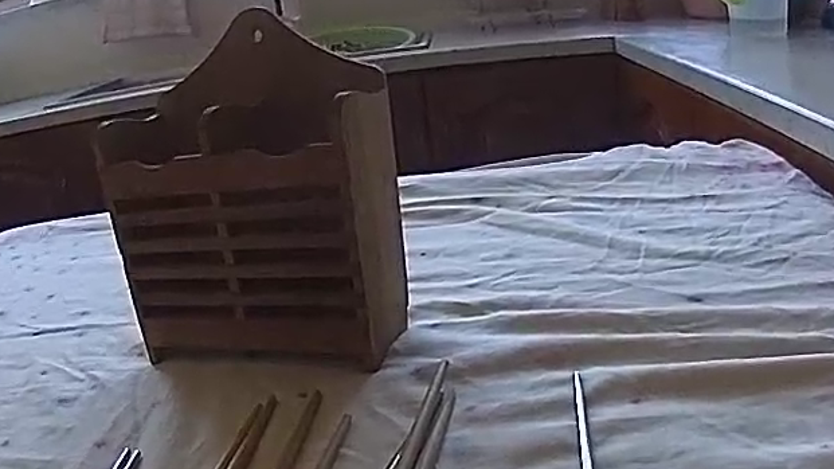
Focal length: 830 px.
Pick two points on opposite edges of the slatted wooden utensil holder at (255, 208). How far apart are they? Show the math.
True size: about 18.8 cm
Opposite edges: (231, 23), (266, 353)
Size in pixels = sqrt((266 - 231)^2 + (353 - 23)^2) = 332 px
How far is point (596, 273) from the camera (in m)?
0.501
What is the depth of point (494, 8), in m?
1.815
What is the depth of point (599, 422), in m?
0.343
